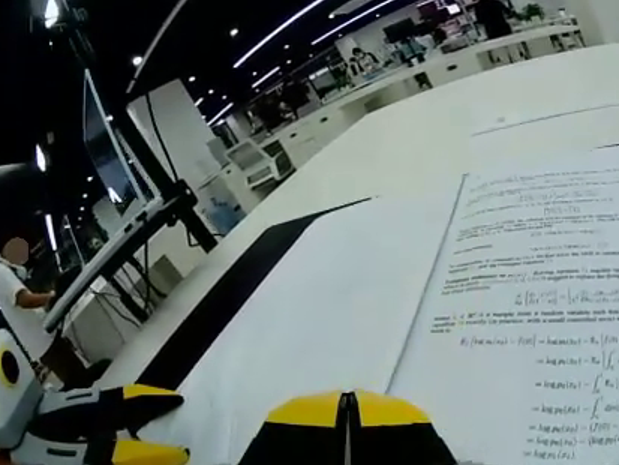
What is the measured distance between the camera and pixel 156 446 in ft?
0.461

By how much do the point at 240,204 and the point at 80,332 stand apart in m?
2.627

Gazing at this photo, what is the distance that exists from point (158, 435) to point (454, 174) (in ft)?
1.039

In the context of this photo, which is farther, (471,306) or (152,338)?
(152,338)

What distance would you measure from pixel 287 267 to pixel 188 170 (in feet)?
14.935

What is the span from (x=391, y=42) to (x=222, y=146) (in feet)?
11.391

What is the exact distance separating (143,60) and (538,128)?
4.402 meters

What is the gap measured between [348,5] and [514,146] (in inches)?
241.61

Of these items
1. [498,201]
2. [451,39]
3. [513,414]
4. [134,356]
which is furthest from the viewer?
[451,39]

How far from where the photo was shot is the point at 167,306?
1.438 feet

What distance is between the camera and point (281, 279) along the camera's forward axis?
0.283 meters

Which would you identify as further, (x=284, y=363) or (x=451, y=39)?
(x=451, y=39)

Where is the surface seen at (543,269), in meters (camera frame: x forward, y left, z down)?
(0.116, -0.107, 0.015)

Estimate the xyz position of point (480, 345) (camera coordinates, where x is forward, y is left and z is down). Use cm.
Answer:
(10.7, -6.8, 4.5)

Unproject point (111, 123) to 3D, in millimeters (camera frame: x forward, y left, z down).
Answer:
(384, 295, -165)

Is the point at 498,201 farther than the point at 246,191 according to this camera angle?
No

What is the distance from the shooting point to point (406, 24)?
4480mm

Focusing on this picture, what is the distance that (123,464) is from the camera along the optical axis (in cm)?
12.1

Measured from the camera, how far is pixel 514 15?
132.16 inches

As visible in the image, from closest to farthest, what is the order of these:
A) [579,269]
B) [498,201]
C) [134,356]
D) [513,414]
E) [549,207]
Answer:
[513,414] < [579,269] < [549,207] < [498,201] < [134,356]

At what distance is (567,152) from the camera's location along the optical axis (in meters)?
0.193

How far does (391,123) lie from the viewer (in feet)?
2.126

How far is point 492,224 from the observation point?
0.166 metres
